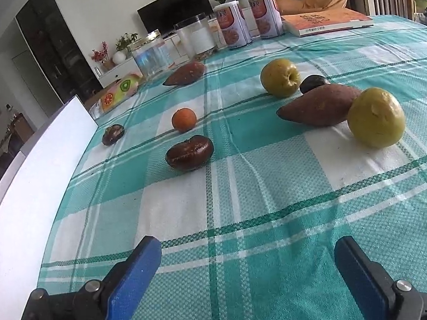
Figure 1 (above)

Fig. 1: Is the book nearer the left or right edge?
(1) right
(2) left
1

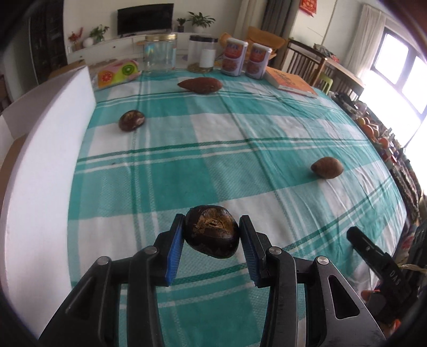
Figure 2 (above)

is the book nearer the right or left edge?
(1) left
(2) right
2

